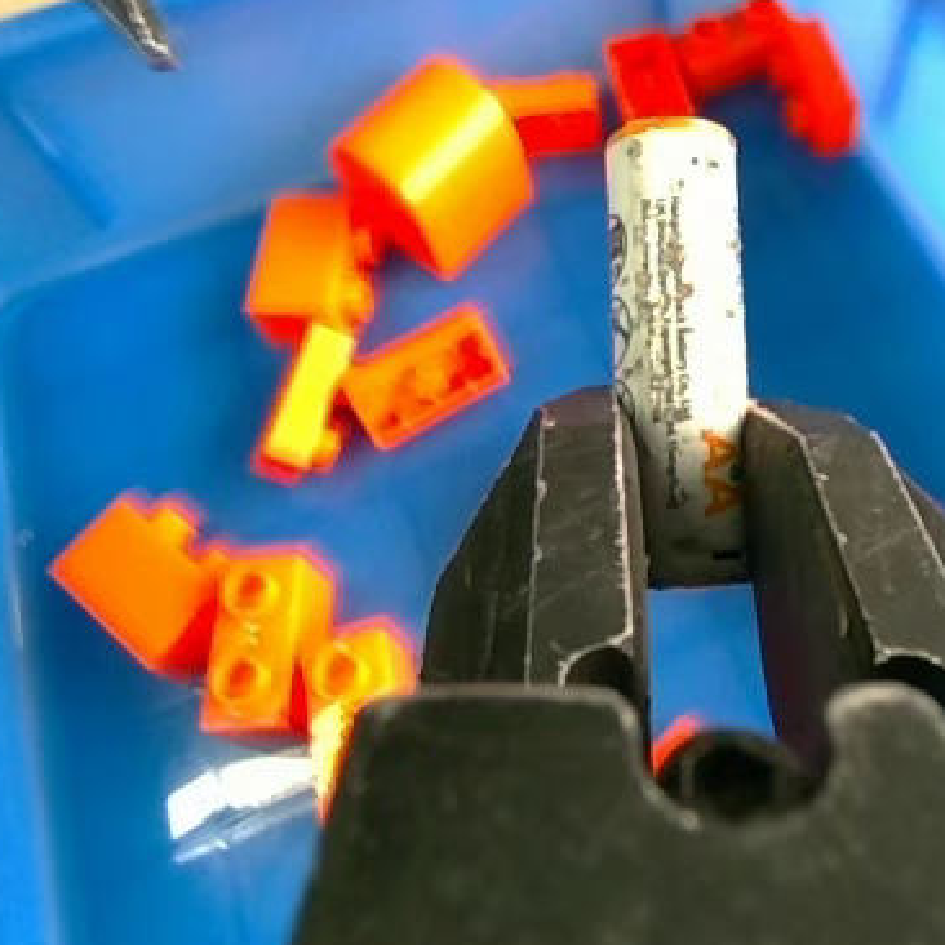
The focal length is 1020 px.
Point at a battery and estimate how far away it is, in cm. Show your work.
Pixel: (667, 373)
Edges: (667, 116), (692, 581)
Apparent size = sqrt((692 - 667)^2 + (581 - 116)^2) = 466 px
Actual size: about 4.7 cm
Depth = focal length * actual size / apparent size = 1020 * 4.7 / 466 = 10.3 cm
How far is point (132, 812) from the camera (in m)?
0.178
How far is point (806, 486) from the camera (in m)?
0.078
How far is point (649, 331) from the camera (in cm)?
10.1
